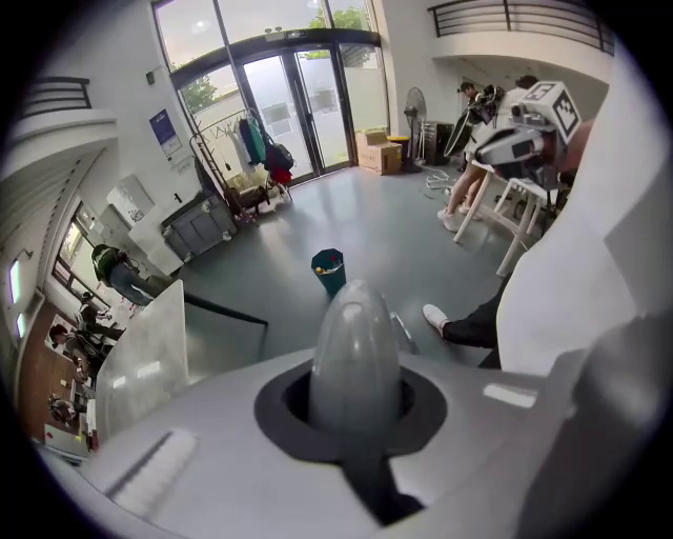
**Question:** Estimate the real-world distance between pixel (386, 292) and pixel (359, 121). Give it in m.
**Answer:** 3.10 m.

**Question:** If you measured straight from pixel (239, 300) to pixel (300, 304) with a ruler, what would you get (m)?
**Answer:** 0.65 m.

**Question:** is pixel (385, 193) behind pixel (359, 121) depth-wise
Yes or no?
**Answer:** No.

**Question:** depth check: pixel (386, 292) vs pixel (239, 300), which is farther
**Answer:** Pixel (239, 300).

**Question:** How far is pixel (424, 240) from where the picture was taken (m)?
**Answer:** 1.34 m.

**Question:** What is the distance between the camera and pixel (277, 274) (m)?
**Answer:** 1.43 m.

